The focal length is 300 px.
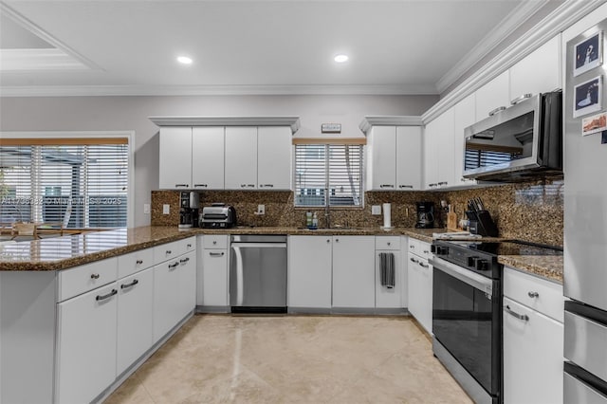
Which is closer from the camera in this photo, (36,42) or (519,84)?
(519,84)

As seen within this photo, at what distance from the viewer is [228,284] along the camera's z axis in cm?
337

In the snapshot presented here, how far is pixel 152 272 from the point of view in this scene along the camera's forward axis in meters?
2.35

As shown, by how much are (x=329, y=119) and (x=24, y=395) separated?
11.9 ft

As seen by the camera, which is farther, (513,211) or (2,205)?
(2,205)

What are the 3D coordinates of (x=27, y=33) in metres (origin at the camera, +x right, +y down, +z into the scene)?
(-2.72, -1.66, 3.00)

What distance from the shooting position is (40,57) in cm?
341

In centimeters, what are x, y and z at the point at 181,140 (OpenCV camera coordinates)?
(-148, -74, 368)

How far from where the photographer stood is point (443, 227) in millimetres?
3826

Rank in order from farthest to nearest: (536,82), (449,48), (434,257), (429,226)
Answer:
1. (429,226)
2. (449,48)
3. (434,257)
4. (536,82)

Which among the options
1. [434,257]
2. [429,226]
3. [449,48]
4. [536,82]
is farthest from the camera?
[429,226]

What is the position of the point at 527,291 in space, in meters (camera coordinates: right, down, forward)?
(1.07, 0.43, 1.45)

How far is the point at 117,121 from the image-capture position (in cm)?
403

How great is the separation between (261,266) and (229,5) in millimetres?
2442

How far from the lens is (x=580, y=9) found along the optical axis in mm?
1482

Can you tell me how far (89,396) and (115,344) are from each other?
29 cm

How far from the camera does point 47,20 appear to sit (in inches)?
100

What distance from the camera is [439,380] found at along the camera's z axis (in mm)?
2105

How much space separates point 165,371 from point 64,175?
129 inches

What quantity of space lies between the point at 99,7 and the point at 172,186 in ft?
6.17

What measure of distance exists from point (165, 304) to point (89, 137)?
9.20 ft

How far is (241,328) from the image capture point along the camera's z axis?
9.75ft
